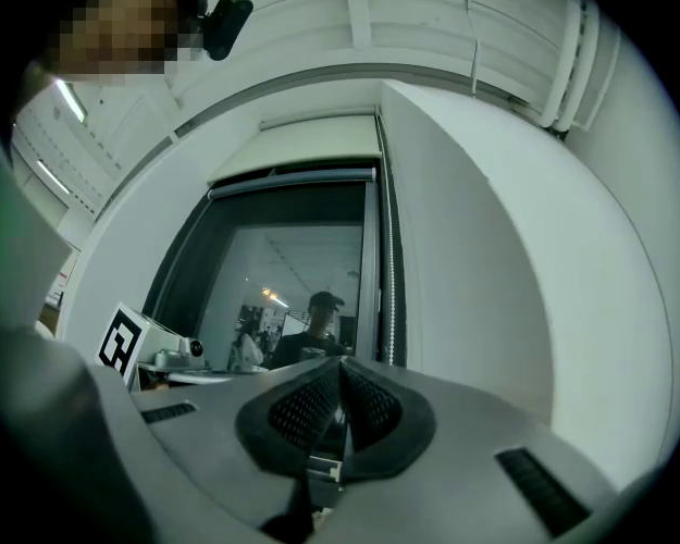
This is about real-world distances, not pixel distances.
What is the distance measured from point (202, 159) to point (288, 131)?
1.554 feet

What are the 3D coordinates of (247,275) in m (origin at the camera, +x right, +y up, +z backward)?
(-0.243, -0.010, -0.397)

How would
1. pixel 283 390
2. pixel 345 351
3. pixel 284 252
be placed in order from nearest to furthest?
pixel 283 390, pixel 345 351, pixel 284 252

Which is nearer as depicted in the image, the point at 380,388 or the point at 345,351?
the point at 380,388

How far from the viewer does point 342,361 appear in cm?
9.9

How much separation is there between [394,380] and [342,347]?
0.253 metres

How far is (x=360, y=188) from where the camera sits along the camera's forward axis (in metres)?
0.501

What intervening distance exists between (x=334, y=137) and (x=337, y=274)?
2.082 ft

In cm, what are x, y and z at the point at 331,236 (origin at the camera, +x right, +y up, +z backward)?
(-2.3, 9.3, -42.4)

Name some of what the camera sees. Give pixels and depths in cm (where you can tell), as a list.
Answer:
- pale blind (316, 144): 58.1 cm
- chain (392, 277)

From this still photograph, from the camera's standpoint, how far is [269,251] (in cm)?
42.5

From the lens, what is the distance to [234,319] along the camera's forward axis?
0.346 metres

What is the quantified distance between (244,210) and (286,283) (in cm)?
35.9

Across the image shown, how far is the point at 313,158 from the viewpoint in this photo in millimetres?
520

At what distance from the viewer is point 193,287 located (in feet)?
1.301

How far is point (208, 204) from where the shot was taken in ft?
1.830

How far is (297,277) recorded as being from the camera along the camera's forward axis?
378 mm

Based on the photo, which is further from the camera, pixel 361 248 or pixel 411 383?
pixel 361 248
